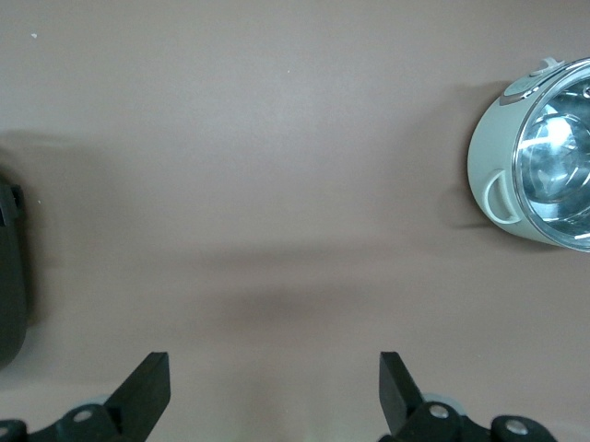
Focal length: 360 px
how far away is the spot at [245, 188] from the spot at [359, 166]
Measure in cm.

18.2 centimetres

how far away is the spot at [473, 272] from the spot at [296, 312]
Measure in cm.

30.7 centimetres

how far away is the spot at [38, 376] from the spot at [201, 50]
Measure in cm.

60.6 centimetres

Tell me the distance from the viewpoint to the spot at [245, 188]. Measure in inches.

22.2 inches

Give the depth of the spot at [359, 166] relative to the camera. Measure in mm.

564 millimetres

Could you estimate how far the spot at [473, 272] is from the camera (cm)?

60.1 centimetres

